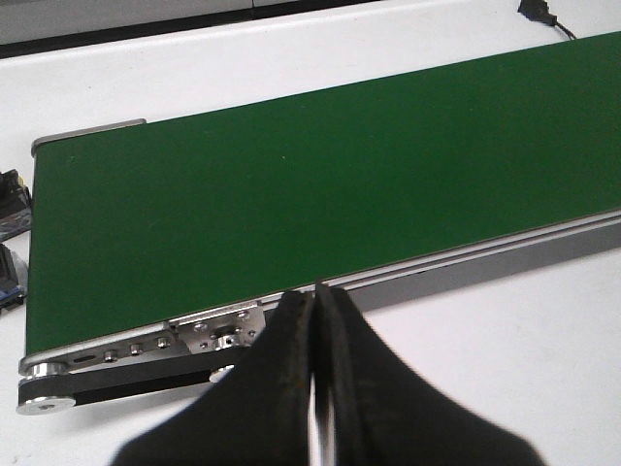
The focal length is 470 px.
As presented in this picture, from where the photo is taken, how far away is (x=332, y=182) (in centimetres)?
31.5

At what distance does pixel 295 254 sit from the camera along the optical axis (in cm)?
28.7

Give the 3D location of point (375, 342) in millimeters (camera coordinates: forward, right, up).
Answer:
(88, 12, -24)

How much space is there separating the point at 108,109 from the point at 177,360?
269 millimetres

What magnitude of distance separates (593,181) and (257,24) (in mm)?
354

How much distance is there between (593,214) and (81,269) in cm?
31.5

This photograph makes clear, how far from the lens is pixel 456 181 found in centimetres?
31.5

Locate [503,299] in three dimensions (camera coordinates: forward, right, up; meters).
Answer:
(0.344, 0.138, -0.063)

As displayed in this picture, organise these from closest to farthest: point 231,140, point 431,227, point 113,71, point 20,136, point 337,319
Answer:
point 337,319 → point 431,227 → point 231,140 → point 20,136 → point 113,71

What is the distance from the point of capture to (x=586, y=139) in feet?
1.084

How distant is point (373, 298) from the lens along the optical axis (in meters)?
0.334

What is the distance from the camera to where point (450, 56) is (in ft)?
1.581

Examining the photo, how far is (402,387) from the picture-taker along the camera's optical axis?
0.072 m

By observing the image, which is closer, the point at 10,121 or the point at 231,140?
the point at 231,140

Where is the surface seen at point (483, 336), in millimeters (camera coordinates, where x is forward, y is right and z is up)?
(330, 119, -86)

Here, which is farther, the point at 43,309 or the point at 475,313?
the point at 475,313

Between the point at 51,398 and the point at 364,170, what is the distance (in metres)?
0.222

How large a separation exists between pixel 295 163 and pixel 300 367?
250 millimetres

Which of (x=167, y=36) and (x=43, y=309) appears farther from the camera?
(x=167, y=36)

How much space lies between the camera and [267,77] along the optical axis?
1.523ft

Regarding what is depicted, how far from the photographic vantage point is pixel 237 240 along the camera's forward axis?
0.961ft

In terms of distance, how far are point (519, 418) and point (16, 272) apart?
1.143ft

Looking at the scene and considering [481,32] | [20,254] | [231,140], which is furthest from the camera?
[481,32]
